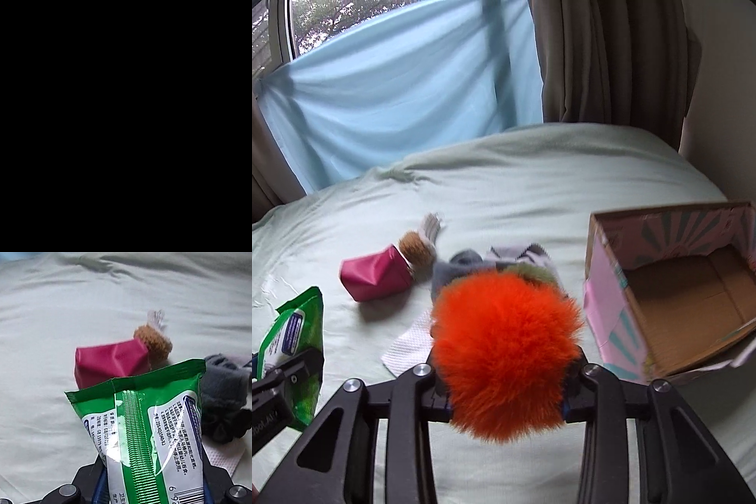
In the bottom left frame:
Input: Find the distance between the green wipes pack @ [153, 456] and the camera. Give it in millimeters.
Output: 89 mm.
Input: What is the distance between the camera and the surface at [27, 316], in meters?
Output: 0.441 m.
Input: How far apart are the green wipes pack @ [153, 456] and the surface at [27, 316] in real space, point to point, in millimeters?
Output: 443 mm.
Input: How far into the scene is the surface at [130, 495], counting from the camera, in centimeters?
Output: 8.2 cm.
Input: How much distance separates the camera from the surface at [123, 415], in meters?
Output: 0.104 m.
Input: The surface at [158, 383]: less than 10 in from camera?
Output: Yes.
